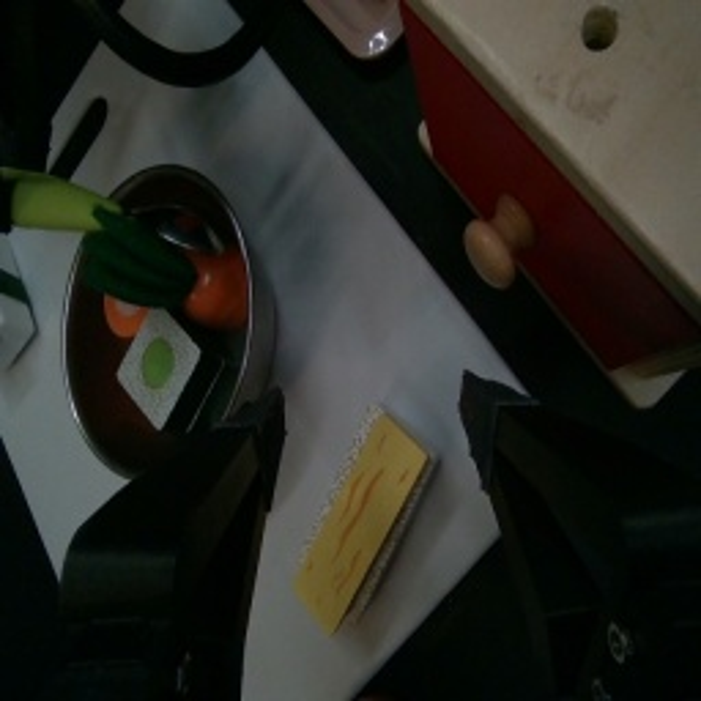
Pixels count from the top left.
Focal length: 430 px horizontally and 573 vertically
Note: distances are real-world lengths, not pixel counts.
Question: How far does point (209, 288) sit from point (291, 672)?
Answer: About 15.0 centimeters

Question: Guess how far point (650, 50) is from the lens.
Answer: About 10.2 centimeters

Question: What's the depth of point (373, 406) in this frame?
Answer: About 19.6 centimeters

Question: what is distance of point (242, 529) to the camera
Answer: About 11.4 centimeters

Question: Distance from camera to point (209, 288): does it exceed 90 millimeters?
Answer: Yes

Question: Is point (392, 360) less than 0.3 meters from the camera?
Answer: Yes

